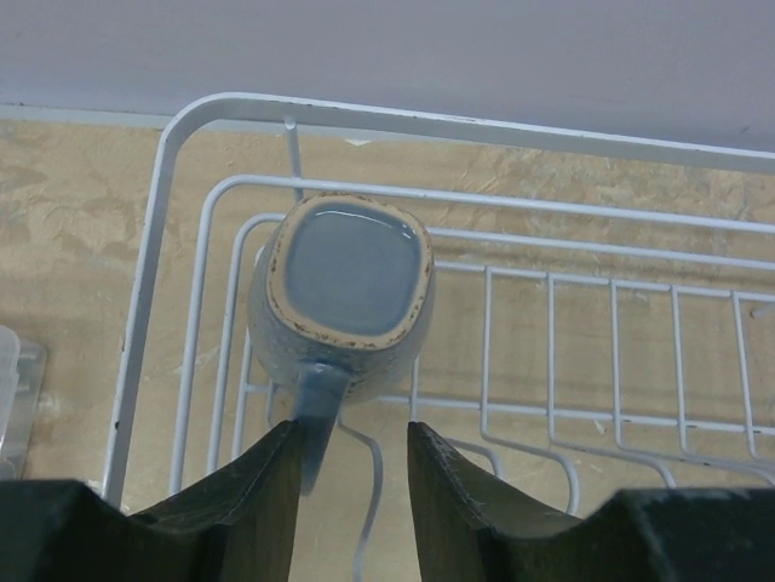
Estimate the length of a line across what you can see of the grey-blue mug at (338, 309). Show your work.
True span ≈ 6.7 cm
Endpoints: (304, 437), (368, 198)
Span in the image = √((368 − 304)² + (437 − 198)²) = 247 px
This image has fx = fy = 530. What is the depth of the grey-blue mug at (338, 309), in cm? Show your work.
Depth = focal length × true span / span in the image = 530 × 6.7 / 247 = 14.4 cm
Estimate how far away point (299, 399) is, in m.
0.14
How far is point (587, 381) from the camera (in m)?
0.25
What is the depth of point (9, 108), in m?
0.27
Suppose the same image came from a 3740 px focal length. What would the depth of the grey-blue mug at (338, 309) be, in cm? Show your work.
Depth = focal length × true span / span in the image = 3740 × 6.7 / 247 = 101.4 cm
